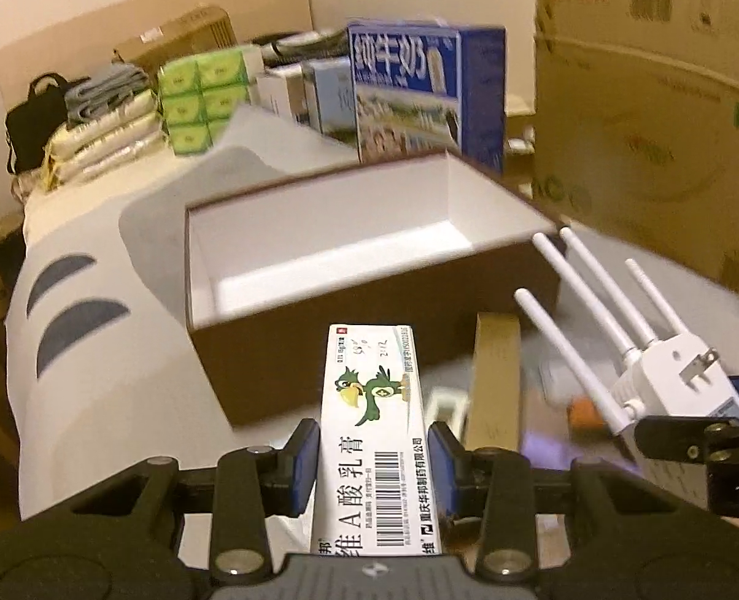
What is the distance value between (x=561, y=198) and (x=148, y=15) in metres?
1.576

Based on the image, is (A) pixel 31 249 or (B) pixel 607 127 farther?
(A) pixel 31 249

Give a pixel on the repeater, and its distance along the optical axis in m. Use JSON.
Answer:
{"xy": [669, 372], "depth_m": 0.167}

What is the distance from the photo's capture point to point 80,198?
0.946 metres

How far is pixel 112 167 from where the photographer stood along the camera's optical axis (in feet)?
3.608

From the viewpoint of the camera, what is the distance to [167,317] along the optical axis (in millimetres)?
521

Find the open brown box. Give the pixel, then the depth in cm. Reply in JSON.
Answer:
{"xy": [363, 249], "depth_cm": 59.8}

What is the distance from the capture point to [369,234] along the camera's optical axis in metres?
0.601

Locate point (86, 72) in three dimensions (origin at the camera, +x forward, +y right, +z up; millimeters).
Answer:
(1255, -1005, 821)

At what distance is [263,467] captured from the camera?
103 millimetres

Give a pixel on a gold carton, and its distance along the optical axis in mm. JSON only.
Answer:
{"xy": [495, 372], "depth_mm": 334}

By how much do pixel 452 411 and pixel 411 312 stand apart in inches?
3.41

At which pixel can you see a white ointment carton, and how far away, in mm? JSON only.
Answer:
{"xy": [373, 415], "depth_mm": 159}

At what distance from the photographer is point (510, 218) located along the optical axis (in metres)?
0.480

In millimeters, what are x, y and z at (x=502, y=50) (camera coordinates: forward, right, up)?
(510, 169, 324)

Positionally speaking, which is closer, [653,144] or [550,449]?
[550,449]

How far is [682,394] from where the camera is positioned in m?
0.160

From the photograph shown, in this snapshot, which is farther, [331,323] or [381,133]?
[381,133]

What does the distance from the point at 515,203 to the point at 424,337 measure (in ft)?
0.602

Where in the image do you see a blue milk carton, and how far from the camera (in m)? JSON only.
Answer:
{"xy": [424, 96], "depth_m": 0.556}

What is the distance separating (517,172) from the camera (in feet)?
2.366

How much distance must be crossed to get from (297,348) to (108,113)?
1.116 meters
